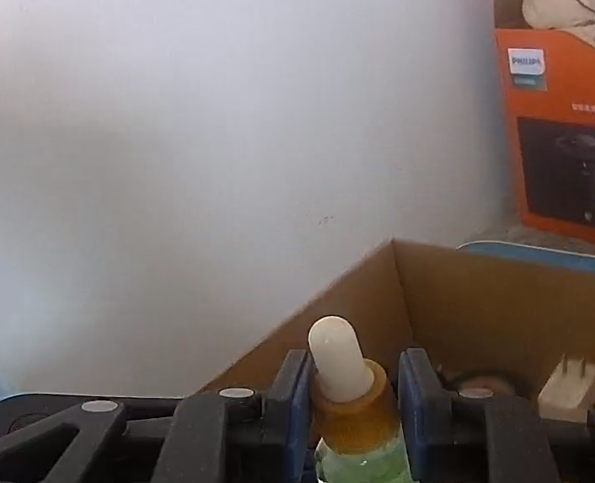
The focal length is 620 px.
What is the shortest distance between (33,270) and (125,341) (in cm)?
19.5

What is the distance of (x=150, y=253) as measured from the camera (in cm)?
94.1

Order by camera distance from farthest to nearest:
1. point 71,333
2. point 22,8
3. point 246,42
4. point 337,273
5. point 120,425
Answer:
point 337,273
point 246,42
point 71,333
point 22,8
point 120,425

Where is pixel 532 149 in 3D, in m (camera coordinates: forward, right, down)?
(1.383, 0.544, -0.212)

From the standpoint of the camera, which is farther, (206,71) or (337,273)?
(337,273)

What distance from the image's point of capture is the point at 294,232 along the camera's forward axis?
3.724 ft

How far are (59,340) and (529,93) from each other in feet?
3.54

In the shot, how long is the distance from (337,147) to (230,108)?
25.6cm

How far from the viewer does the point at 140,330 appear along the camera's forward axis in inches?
37.52

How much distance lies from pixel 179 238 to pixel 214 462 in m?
0.91

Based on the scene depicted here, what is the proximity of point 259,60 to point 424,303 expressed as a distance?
676mm

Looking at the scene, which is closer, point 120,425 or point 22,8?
point 120,425

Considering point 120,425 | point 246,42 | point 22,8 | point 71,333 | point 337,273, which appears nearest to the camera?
point 120,425

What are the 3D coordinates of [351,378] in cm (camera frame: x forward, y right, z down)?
(12.8, 1.1, 2.8)

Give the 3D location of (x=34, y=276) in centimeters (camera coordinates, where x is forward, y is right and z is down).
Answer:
(82.1, -36.5, 5.1)

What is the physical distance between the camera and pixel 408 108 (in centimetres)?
127.6

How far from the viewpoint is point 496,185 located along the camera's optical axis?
5.080 feet

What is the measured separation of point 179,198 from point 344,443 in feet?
2.81

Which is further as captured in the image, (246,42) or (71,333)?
(246,42)

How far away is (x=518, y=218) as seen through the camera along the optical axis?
1.53 m

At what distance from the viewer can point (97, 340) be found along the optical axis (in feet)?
2.97

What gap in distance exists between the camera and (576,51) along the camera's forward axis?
1153 mm

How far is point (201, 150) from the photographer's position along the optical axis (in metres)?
0.97
